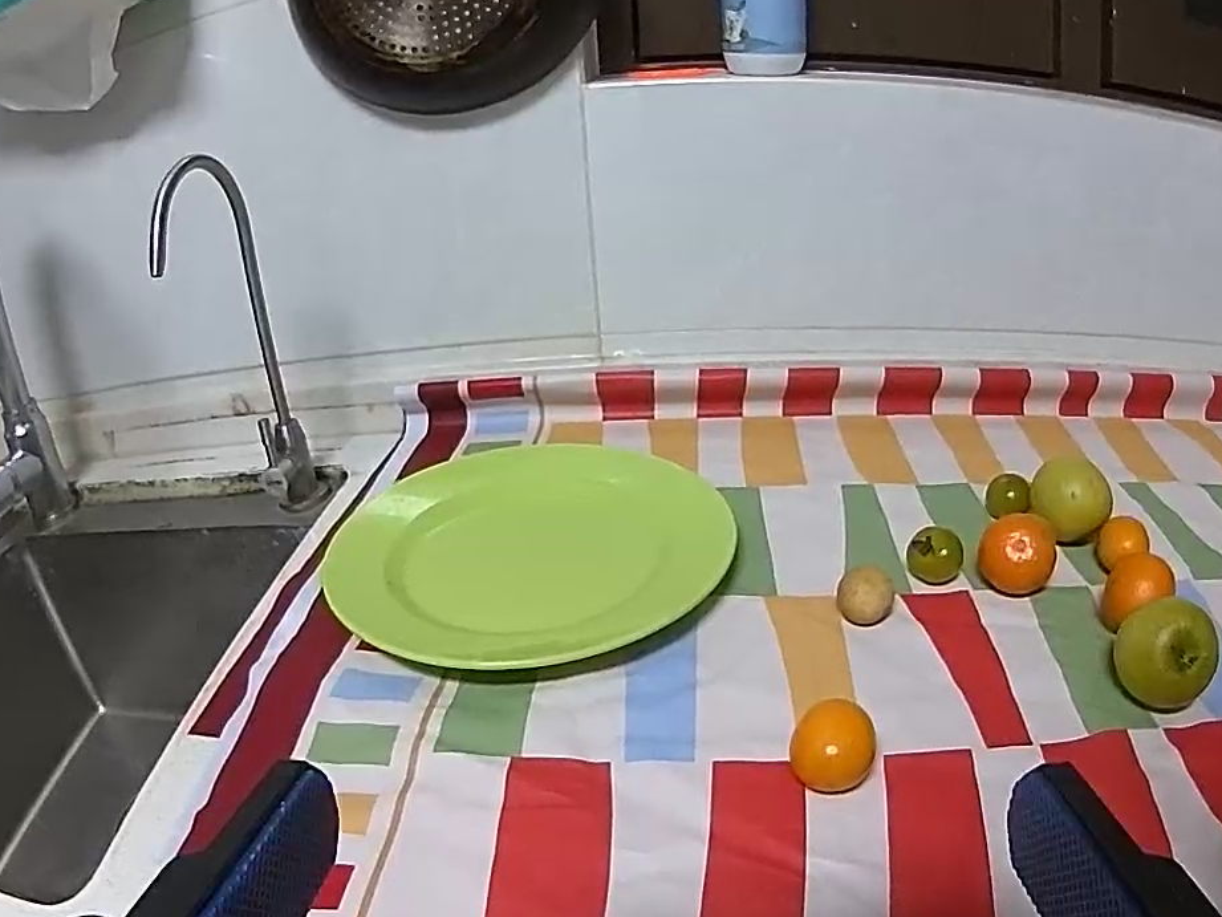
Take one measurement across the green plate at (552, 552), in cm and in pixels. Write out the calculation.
Actual size ≈ 21.9 cm
Edge pixels: (320, 578), (736, 536)
Size in the image = √((736 - 320)² + (578 - 536)²) = 418 px
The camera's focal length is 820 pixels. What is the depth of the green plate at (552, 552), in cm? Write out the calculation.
Depth = focal length · actual size / size in the image = 820 · 21.9 / 418 = 43.0 cm
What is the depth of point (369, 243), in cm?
55.2
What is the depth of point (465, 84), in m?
0.471
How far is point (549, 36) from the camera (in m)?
0.454
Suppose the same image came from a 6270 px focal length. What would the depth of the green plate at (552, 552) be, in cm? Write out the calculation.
Depth = focal length · actual size / size in the image = 6270 · 21.9 / 418 = 328.5 cm
